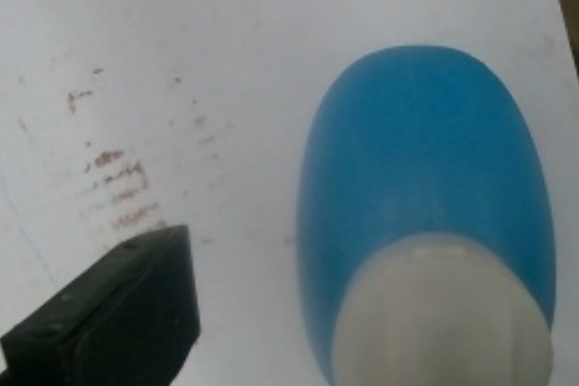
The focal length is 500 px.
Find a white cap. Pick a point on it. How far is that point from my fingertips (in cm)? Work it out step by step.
Where the fingertips would meet: pixel (404, 245), depth ≈ 11.2 cm
White cap: pixel (442, 352), depth ≈ 6.7 cm
Forward = object depth - fingertip depth = 6.7 - 11.2 = -4.5 cm
Right of the fingertips ≈ 0.1 cm
Down from the fingertips ≈ 1.2 cm
Straight-line distance = sqrt(forward^2 + right^2 + down^2) = sqrt((-4.5)^2 + 0.1^2 + 1.2^2) = 4.7 cm
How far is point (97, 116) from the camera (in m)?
0.265
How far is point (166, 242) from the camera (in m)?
0.088
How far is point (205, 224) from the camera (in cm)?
27.4
